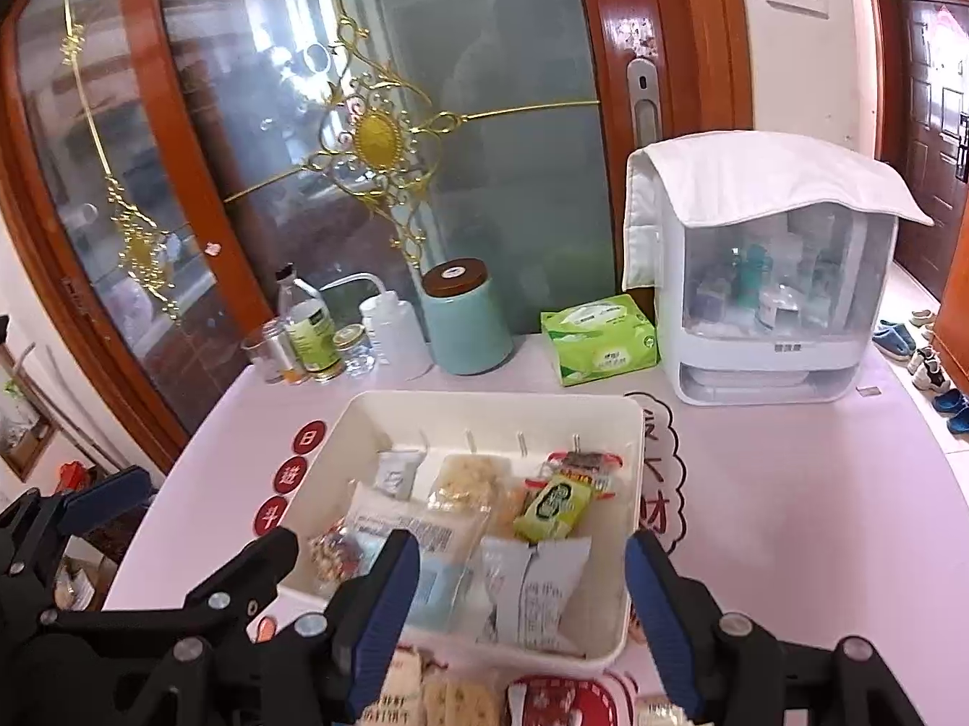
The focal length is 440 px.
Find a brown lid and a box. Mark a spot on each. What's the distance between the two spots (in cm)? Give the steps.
Brown lid: at (457, 276), depth: about 54.6 cm
Box: at (606, 338), depth: about 52.8 cm
Gap across the image: about 20.5 cm
Depth gap = 54.6 - 52.8 = 1.8 cm
Total distance = sqrt(gap across the image^2 + depth gap^2) = sqrt(20.5^2 + 1.8^2) = 20.6 cm
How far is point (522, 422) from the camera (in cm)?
45.8
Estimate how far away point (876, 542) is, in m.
0.329
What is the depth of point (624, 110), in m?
0.433
